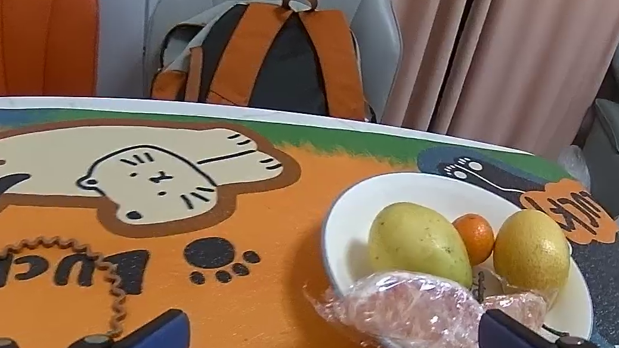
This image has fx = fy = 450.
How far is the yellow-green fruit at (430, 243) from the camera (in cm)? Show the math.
Physical span: about 6.3 cm
Edge pixels: (369, 233), (465, 249)
Span in the image = sqrt((465 - 369)^2 + (249 - 233)^2) = 97 px
Distance from the camera = focal length * physical span / span in the image = 450 * 6.3 / 97 = 29.2 cm
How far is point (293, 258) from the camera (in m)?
0.32
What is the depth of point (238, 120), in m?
0.47
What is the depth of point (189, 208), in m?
0.34
